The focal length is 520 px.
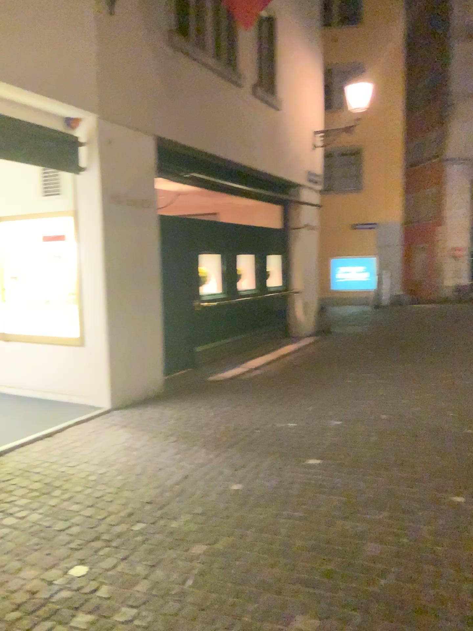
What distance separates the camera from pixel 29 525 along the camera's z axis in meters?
3.26

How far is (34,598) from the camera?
8.42 feet

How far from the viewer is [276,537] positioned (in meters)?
2.96

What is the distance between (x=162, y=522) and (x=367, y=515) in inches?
49.4

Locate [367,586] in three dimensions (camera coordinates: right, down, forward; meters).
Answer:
(0.62, 1.31, 2.47)

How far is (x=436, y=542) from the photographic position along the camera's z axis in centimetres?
284

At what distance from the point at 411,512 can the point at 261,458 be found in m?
1.36

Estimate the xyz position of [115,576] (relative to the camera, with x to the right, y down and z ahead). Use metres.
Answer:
(-0.62, 1.38, 2.69)

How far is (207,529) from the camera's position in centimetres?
312

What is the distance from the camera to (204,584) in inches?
101

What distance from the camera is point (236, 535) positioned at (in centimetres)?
303

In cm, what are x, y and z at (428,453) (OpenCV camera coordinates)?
(151, 113, 409)

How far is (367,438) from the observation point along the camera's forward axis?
4.48 metres

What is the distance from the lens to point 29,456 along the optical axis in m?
4.35
